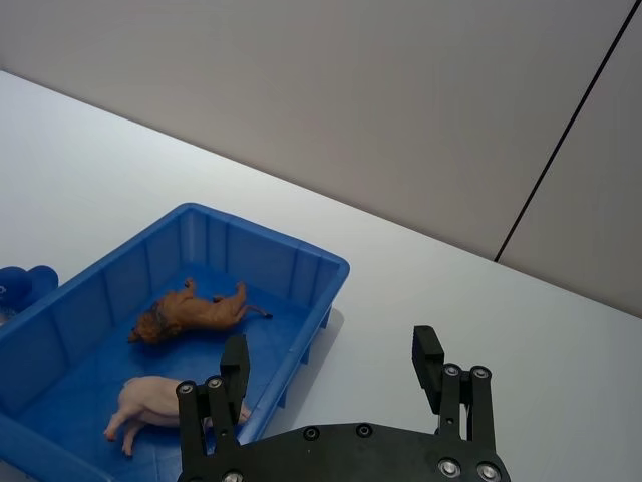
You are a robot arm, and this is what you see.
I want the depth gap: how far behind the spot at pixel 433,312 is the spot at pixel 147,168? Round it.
Estimated 14 centimetres.
